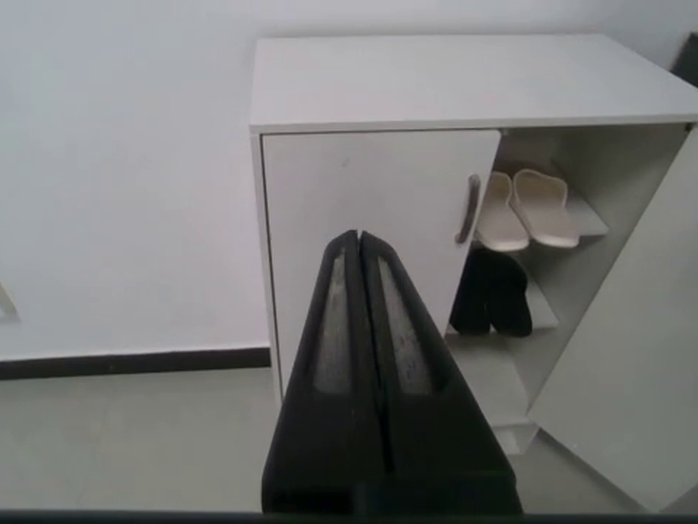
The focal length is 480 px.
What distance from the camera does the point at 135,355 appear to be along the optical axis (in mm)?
985

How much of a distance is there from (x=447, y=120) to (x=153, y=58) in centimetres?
41.3

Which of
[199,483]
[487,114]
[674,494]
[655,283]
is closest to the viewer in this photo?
[487,114]

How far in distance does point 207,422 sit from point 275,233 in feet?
2.074

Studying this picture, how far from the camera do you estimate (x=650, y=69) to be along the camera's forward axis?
569 millimetres

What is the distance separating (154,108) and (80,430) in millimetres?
681

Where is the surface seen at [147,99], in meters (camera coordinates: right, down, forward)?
(-0.279, -0.225, 0.649)

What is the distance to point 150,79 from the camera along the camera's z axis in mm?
633

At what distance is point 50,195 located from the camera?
2.373 ft

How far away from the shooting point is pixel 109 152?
2.265ft

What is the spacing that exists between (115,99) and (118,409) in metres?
0.644

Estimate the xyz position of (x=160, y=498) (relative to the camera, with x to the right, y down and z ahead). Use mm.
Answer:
(-349, 439, 859)

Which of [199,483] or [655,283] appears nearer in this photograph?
[655,283]

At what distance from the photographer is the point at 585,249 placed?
72.0 centimetres

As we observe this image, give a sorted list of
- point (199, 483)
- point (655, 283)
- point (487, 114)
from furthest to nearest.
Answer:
1. point (199, 483)
2. point (655, 283)
3. point (487, 114)

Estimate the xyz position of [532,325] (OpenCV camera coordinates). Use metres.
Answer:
(0.300, 0.104, 0.799)

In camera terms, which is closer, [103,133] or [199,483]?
[103,133]

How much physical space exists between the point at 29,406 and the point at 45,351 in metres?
0.126

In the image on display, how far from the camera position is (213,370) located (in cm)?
104.1

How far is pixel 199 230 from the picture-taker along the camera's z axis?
0.803m

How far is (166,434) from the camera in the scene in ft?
3.094

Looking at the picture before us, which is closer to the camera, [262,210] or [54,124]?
[262,210]

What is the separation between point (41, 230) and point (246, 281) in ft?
1.164
